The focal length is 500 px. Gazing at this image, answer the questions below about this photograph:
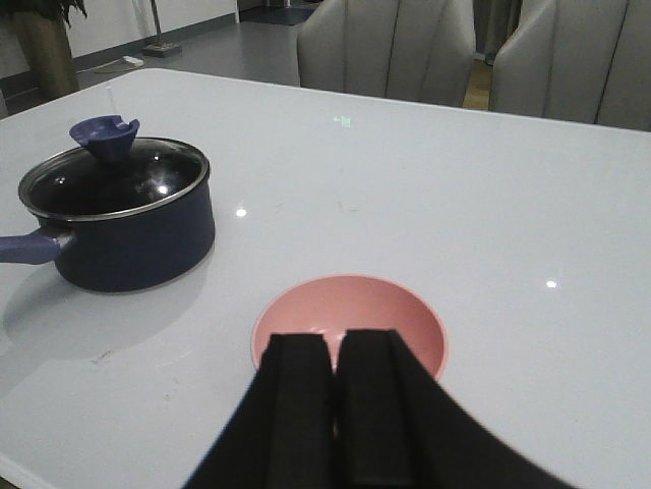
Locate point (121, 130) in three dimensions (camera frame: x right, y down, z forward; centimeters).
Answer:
(-18.3, -9.3, 45.9)

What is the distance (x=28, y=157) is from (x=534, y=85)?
3.435 feet

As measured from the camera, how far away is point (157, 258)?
1.526 feet

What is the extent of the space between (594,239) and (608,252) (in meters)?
0.022

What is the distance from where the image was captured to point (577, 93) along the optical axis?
3.870 feet

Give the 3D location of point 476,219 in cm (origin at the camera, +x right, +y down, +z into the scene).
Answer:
(17.8, -1.5, 57.9)

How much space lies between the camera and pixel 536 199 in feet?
2.015

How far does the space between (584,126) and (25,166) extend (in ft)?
2.790

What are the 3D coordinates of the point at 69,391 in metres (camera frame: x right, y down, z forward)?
(-0.192, 0.120, 0.383)

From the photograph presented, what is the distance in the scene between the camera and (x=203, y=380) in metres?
0.390

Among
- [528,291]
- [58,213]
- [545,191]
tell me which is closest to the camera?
[58,213]

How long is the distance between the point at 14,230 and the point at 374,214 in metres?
0.413

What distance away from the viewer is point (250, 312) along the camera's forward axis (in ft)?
1.486

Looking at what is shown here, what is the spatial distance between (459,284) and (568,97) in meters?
0.912

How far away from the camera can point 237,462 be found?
0.239 feet

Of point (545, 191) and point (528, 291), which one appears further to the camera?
point (545, 191)

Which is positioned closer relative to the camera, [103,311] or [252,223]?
[103,311]

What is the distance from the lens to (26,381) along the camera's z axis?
0.393 m

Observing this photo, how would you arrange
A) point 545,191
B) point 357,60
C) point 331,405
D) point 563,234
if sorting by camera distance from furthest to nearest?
point 357,60, point 545,191, point 563,234, point 331,405

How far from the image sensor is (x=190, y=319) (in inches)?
17.57

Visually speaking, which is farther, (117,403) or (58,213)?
(58,213)

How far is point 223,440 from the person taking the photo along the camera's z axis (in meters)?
0.078

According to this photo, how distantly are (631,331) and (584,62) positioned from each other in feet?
3.060
